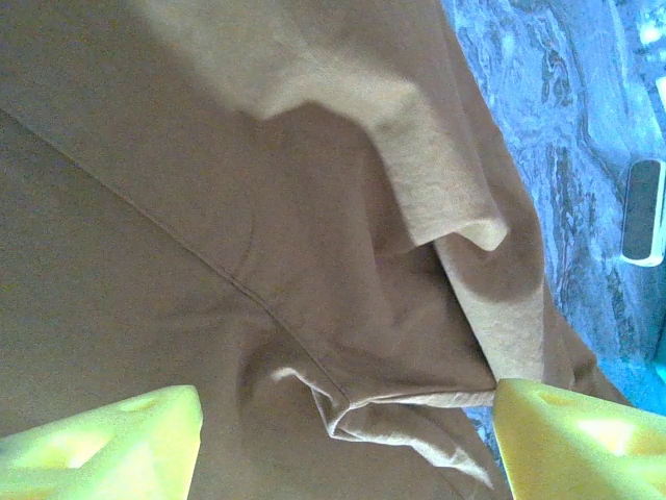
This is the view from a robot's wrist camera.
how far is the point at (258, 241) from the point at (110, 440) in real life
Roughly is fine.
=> About 127 millimetres, straight-line.
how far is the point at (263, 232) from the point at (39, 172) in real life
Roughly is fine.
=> About 88 millimetres, straight-line.
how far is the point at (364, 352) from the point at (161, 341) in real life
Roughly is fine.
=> About 95 millimetres, straight-line.
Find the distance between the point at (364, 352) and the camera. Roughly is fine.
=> The depth is 205 millimetres.
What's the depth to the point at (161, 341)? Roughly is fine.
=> Maybe 169 millimetres.
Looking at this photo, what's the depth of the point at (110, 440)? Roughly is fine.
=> Depth: 68 millimetres.
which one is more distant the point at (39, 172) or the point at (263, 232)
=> The more distant is the point at (263, 232).
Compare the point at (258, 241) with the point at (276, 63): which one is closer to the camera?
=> The point at (276, 63), by the look of it.
